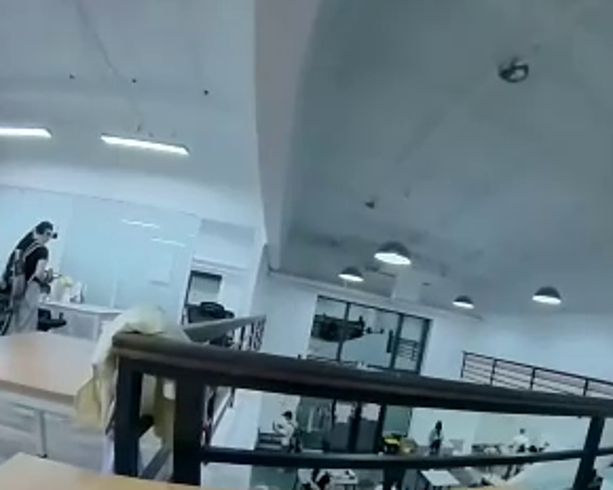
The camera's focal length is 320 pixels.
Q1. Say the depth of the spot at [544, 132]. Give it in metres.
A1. ~2.76 m

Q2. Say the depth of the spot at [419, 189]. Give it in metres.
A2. ~4.75 m

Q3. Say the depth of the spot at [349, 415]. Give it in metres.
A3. ~7.03 m

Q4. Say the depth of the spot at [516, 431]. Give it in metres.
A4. ~4.70 m

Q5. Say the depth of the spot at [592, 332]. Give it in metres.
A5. ~4.07 m

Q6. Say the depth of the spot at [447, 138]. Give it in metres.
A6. ~3.56 m

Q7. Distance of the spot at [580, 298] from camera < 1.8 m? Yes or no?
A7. No

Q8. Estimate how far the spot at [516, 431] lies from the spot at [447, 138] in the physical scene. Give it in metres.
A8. ~5.80 m

